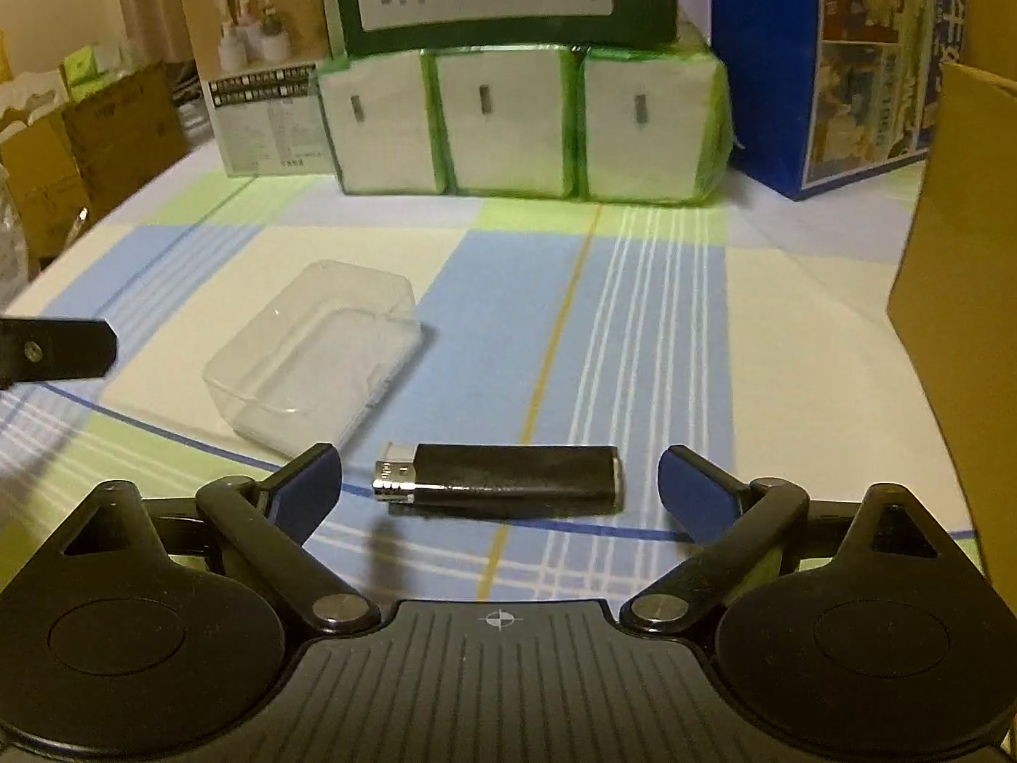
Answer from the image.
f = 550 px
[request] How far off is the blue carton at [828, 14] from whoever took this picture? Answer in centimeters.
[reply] About 24.0 cm from the camera.
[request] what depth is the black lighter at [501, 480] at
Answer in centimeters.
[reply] Somewhere near 16.9 cm.
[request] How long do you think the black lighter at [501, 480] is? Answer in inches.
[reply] Best guess, 3.2 in.
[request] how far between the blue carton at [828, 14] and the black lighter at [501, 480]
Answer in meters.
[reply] About 0.309 m apart.
